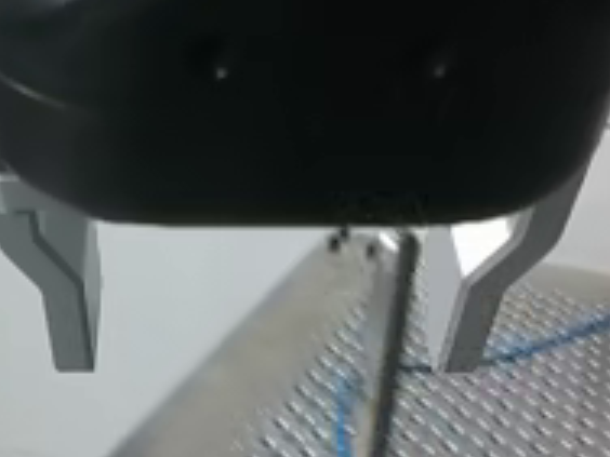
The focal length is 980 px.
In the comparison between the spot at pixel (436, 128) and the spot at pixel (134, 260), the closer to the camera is the spot at pixel (436, 128).
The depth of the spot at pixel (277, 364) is 21.8 in.
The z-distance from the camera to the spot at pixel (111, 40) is 3.1 in.
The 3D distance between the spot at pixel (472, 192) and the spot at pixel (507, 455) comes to 16.5 in.
